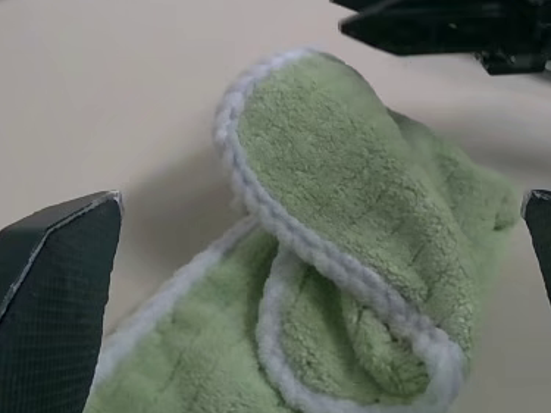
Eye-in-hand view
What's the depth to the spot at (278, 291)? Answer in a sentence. That's 8.4 inches.
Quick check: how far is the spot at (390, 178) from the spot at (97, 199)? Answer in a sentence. They're about 5.6 inches apart.
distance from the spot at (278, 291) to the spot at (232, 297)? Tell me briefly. Somewhere around 0.8 inches.
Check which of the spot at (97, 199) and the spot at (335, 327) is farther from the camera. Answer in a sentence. I think the spot at (335, 327).
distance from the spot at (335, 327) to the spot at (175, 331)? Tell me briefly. Best guess: 2.2 inches.
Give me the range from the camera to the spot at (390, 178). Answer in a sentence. The depth is 8.5 inches.
